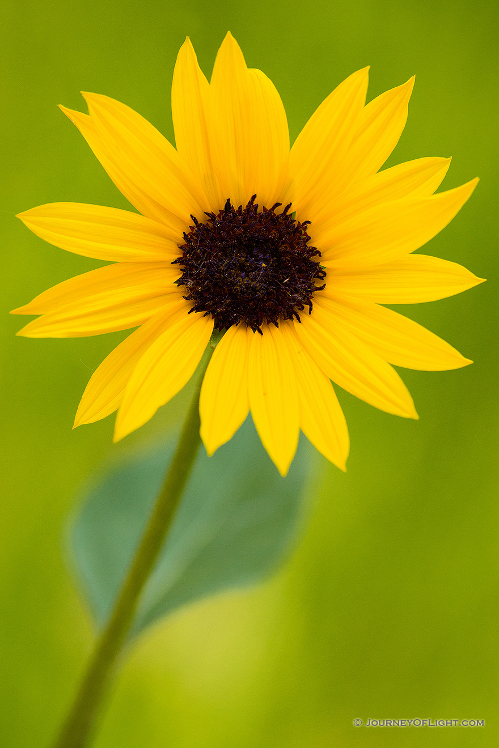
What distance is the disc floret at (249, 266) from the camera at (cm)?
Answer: 14 cm
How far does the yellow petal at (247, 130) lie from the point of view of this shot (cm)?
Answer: 14 cm
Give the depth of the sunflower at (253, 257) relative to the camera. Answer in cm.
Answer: 14 cm
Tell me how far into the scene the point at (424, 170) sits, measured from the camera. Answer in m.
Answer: 0.14 m
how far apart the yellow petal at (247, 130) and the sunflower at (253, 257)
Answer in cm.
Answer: 2 cm
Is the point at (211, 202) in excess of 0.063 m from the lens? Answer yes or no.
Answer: yes
